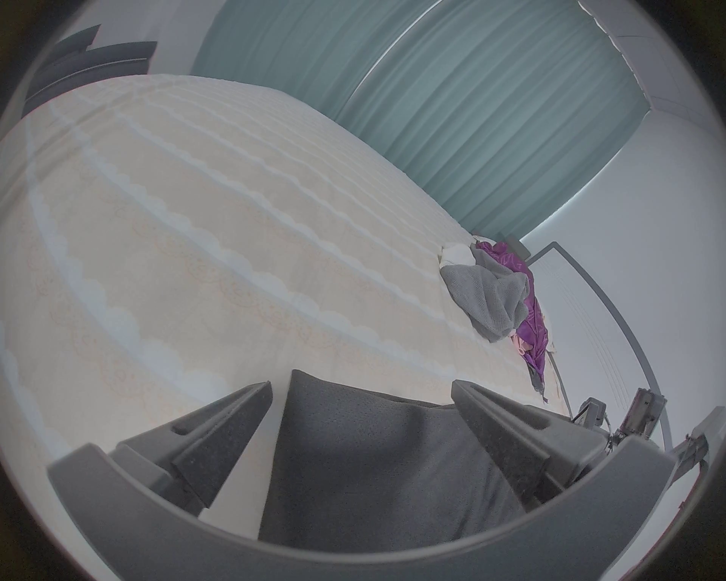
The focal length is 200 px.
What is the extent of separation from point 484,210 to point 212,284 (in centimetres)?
173.6

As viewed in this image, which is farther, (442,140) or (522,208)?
(522,208)

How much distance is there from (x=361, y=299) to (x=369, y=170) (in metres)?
0.494

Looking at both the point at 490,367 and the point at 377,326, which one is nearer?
the point at 377,326

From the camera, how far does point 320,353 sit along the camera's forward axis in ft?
0.406

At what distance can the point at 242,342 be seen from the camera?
98mm

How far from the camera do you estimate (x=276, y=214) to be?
173mm

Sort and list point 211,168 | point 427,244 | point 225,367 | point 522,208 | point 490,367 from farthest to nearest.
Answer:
point 522,208 → point 427,244 → point 490,367 → point 211,168 → point 225,367

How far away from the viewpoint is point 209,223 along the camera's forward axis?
0.122 meters

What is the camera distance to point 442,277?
338mm

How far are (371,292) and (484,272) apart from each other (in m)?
0.265

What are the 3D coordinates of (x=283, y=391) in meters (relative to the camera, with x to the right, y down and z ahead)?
(-0.044, 0.055, 0.096)

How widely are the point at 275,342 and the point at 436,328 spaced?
0.185 m

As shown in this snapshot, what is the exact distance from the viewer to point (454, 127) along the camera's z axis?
983 millimetres

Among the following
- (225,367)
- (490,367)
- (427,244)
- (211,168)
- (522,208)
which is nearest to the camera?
(225,367)

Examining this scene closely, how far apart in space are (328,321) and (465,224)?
1.662m

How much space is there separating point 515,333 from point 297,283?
1.862 feet

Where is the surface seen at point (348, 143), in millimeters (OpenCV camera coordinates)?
(-54, -551, 626)

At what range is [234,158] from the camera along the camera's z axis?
0.183m

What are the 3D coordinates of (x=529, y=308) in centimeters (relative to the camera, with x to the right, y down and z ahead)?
(44.3, 4.6, 42.2)

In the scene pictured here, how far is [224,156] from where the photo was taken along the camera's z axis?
0.567 ft

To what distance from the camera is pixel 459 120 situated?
946 millimetres

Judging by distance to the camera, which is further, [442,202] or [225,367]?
[442,202]
